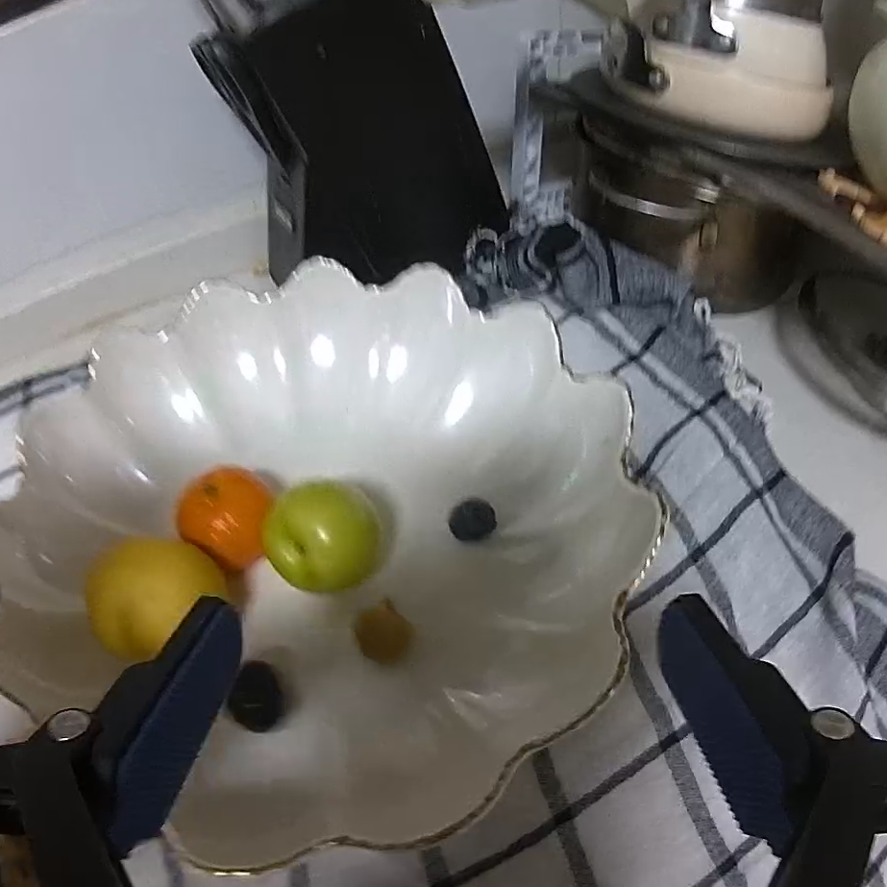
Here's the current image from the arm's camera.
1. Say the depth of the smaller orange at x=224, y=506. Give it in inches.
9.4 inches
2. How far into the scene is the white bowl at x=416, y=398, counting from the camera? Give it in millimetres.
311 millimetres
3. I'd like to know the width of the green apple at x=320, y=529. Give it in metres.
0.047 metres
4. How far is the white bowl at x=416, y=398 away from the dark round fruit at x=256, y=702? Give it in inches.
6.9 inches
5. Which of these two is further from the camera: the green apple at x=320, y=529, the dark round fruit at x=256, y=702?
the green apple
